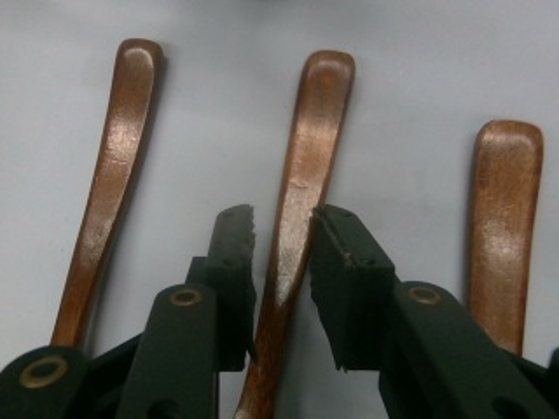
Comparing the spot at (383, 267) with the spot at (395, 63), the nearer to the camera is the spot at (383, 267).
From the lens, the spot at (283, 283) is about 0.110 m away.
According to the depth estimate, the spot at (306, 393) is 0.111 m from the camera.
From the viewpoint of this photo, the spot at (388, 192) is 0.115 m away.
